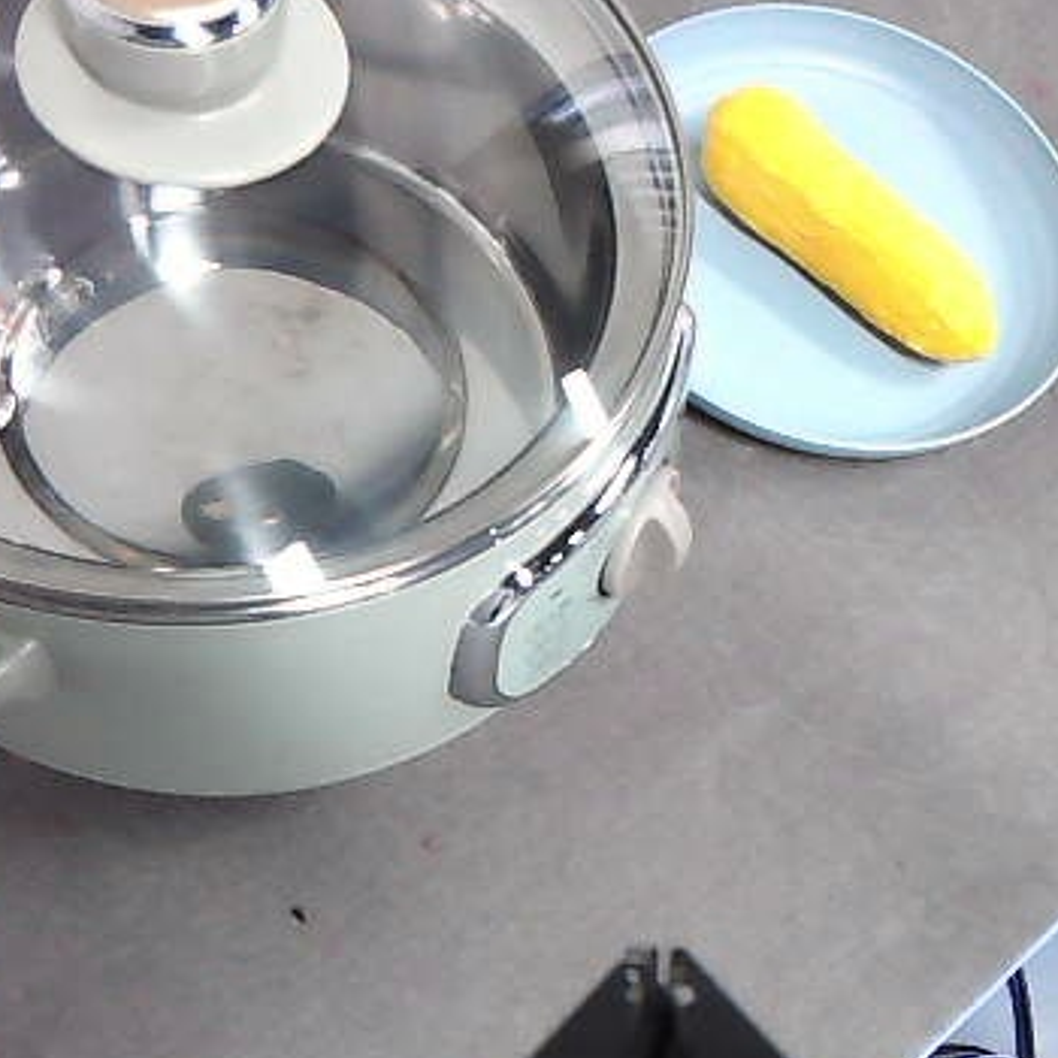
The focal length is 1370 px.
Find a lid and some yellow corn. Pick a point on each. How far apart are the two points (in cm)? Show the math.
Lid: pixel (173, 397), depth ≈ 42.9 cm
Yellow corn: pixel (778, 170), depth ≈ 49.2 cm
Gap in the image plane ≈ 21.6 cm
Depth gap = 49.2 - 42.9 = 6.3 cm
Distance = √(gap in the image plane² + depth gap²) = √(21.6² + 6.3²) = 22.5 cm
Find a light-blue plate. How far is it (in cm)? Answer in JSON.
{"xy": [793, 367], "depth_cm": 49.6}
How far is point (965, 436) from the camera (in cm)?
48.5
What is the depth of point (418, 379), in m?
0.45
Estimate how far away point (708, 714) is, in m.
0.45
